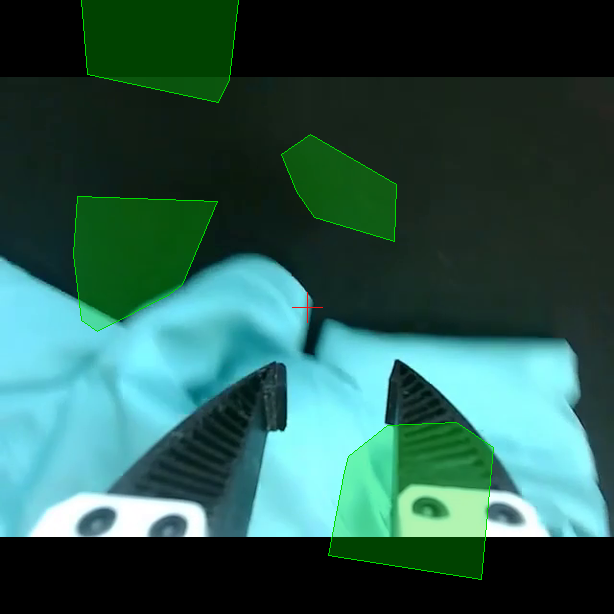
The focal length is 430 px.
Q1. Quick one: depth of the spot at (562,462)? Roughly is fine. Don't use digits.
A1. twenty-one centimetres

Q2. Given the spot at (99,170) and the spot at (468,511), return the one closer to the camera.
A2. the spot at (468,511)

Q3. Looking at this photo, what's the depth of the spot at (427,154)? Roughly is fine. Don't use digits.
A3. twenty-two centimetres

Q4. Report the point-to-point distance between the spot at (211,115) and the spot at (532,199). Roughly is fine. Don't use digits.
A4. seventeen centimetres

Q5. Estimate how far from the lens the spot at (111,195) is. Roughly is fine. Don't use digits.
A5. twenty-one centimetres

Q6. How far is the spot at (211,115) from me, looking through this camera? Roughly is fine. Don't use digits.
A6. twenty-two centimetres

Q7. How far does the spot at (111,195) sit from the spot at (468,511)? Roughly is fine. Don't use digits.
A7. twenty-one centimetres

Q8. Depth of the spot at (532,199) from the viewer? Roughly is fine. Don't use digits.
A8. twenty-two centimetres

